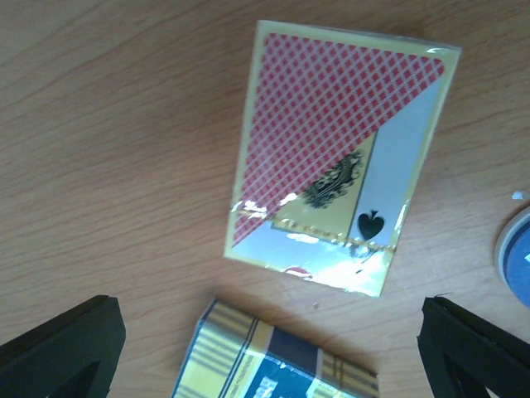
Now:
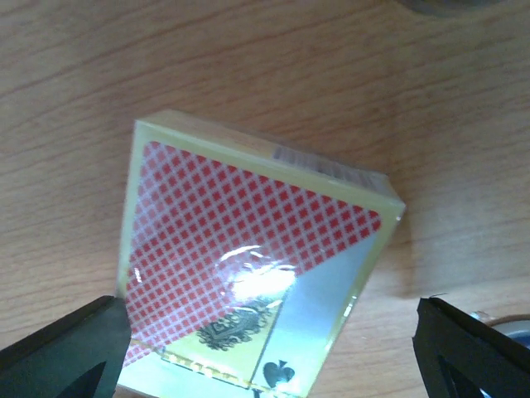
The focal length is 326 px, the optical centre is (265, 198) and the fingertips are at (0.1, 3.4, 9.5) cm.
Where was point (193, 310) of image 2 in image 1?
[299, 173]
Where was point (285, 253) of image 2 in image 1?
[371, 106]
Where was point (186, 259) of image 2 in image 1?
[294, 125]
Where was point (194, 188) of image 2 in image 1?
[301, 64]
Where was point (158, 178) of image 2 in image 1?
[274, 61]
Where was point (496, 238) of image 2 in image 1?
out of view
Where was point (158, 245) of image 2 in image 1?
[273, 118]
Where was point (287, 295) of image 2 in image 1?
[375, 144]
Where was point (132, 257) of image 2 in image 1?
[252, 133]
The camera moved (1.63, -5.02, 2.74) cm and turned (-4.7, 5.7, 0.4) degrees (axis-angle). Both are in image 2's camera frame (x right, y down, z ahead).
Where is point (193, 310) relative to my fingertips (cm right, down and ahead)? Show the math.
Same point in image 1: (299, 173)
Lens distortion: small
Corrected for the turn = (299, 173) rotated by (4.7, -5.7, -0.4) degrees = (266, 146)
Parallax in y = 146 − 310 = -164 px
Pixels from centre = 146 − 198 = -52 px
Depth = (focal length × move down − pixels from centre × move ahead) / parallax = (326 × (-5.02) − (-52) × 2.74) / (-164) = (-1636.52 − (-142.48)) / (-164) = -1494.04 / (-164) = 9.1 cm
Right of the camera = (x − centre x) × depth / focal length = (193 − 265) × 9.1 / 326 = -2.0 cm
Down from the camera = (y − centre y) × depth / focal length = (310 − 198) × 9.1 / 326 = 3.1 cm
Offset = (right, down, depth) − fingertips = (-2.0, 3.1, 9.1) − (0.1, 3.4, 9.5) = (-2.1, -0.3, -0.4) cm
Would the fingertips close on that exact spot? maybe
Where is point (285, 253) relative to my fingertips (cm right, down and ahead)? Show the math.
Same point in image 1: (371, 106)
Lens distortion: small
Corrected for the turn = (371, 106) rotated by (4.7, -5.7, -0.4) degrees = (338, 79)
Parallax in y = 79 − 253 = -174 px
Pixels from centre = 79 − 198 = -119 px
Depth = (focal length × move down − pixels from centre × move ahead) / parallax = (326 × (-5.02) − (-119) × 2.74) / (-174) = (-1636.52 − (-326.06)) / (-174) = -1310.46 / (-174) = 7.5 cm
Right of the camera = (x − centre x) × depth / focal length = (285 − 265) × 7.5 / 326 = 0.5 cm
Down from the camera = (y − centre y) × depth / focal length = (253 − 198) × 7.5 / 326 = 1.3 cm
Offset = (right, down, depth) − fingertips = (0.5, 1.3, 7.5) − (0.1, 3.4, 9.5) = (0.4, -2.1, -2.0) cm
Would the fingertips close on that exact spot? no
